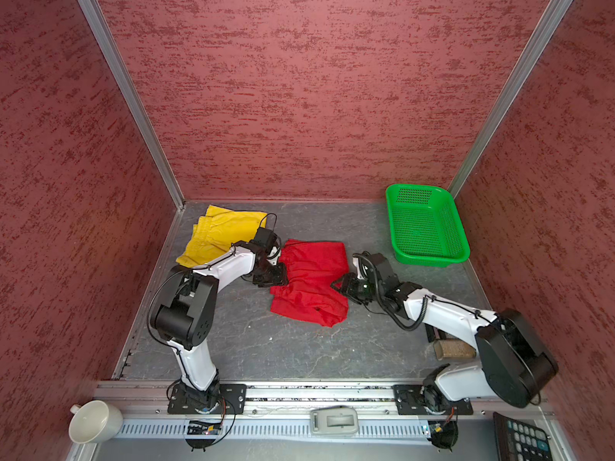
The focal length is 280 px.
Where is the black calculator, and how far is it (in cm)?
(516, 440), 68.2 cm
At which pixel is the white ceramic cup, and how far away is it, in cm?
(92, 422), 67.6 cm
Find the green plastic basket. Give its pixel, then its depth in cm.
(425, 225), 115.2 cm
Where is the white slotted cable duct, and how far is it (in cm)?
(125, 429), 71.1 cm
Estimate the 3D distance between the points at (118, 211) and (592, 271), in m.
1.262
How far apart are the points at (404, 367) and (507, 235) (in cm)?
54.5
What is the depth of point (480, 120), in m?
0.979
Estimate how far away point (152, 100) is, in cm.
92.9
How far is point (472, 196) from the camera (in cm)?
110.1
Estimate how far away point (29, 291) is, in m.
0.578
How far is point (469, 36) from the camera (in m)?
0.779
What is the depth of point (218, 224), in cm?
110.1
